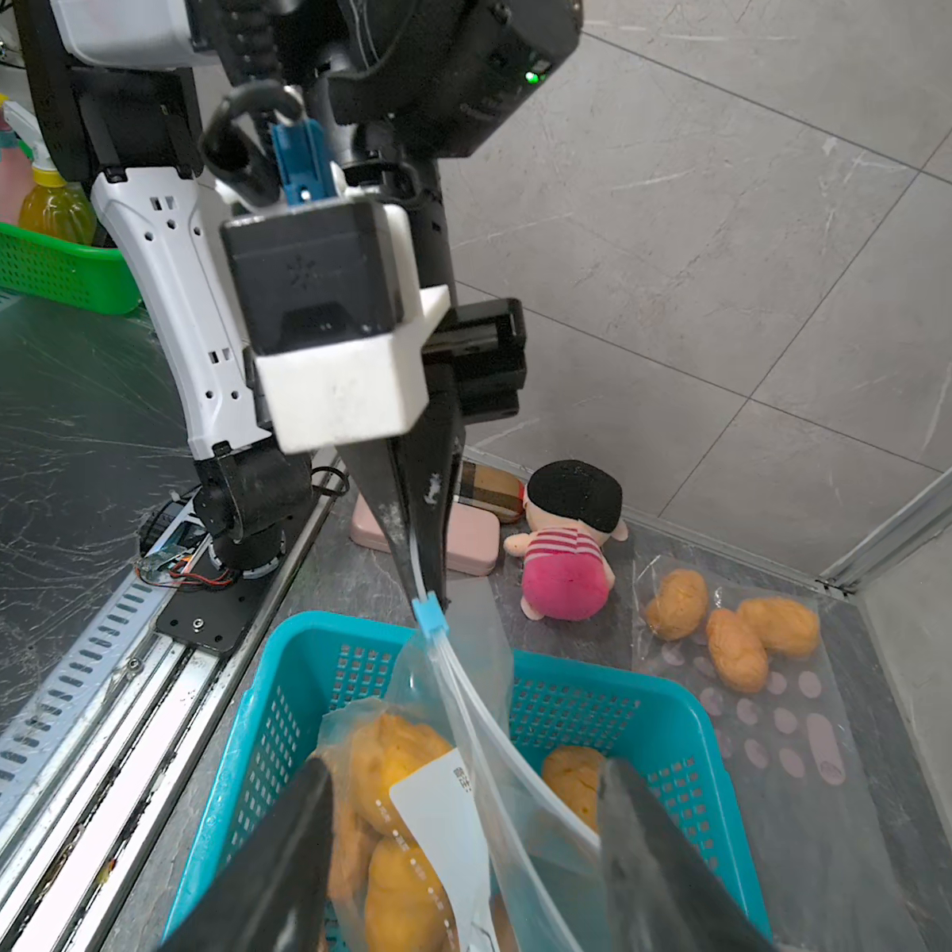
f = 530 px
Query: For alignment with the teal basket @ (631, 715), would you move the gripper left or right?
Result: right
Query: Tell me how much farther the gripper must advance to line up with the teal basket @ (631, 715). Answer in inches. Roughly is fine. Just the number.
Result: 10
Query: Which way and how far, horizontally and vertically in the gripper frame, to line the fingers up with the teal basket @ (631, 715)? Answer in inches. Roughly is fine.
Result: right by 5 / down by 11
